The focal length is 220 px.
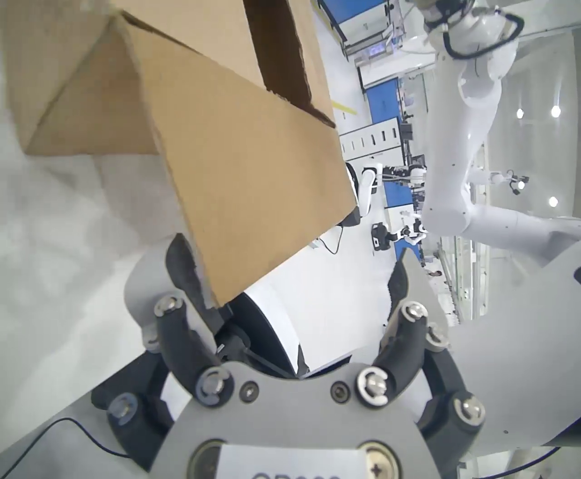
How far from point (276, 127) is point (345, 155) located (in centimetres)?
303.9

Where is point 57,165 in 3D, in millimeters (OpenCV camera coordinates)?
(-200, -63, 170)

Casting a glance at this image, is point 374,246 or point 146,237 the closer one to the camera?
point 146,237

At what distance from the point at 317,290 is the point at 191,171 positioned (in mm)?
2017

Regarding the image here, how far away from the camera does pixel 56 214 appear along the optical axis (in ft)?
0.55

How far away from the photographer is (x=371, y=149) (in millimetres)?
2748

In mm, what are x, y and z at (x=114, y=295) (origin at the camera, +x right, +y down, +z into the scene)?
(-171, 53, 200)

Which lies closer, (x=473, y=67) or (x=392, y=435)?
(x=392, y=435)

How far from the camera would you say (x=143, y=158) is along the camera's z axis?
23.5cm

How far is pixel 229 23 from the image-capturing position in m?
0.14

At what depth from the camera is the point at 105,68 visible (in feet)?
0.31

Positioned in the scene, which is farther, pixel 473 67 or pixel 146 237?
pixel 473 67

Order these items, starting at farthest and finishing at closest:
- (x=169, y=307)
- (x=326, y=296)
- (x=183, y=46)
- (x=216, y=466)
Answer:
1. (x=326, y=296)
2. (x=183, y=46)
3. (x=169, y=307)
4. (x=216, y=466)

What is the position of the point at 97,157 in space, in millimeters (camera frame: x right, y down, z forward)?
(-187, -78, 196)

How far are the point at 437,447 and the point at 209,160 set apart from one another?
0.14 meters

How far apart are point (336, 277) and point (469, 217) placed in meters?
2.12

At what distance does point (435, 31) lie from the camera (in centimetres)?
27.2

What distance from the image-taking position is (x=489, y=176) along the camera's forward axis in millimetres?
1618

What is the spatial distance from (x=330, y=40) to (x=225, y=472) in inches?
177.35

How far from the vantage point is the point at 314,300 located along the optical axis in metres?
1.96

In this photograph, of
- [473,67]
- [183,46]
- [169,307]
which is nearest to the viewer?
[169,307]

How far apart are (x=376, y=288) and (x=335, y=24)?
4.56 meters

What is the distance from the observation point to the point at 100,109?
12.7cm
